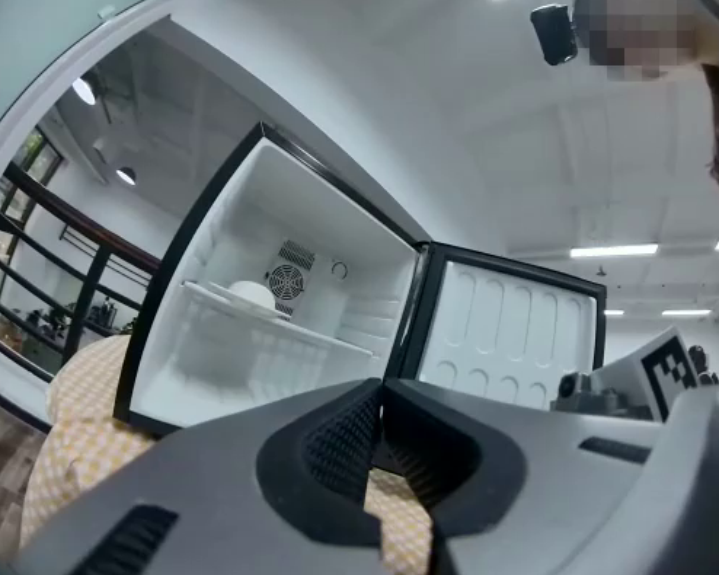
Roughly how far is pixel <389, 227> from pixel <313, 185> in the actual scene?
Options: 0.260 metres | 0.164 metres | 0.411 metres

0.164 metres

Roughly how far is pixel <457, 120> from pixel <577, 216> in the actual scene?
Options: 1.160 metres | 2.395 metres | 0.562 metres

2.395 metres

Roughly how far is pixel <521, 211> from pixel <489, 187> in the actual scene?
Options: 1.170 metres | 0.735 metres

0.735 metres

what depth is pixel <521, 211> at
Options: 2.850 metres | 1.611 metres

2.850 metres

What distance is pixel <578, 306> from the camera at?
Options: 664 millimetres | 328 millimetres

328 millimetres

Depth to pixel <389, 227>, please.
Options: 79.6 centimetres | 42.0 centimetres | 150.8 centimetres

42.0 centimetres

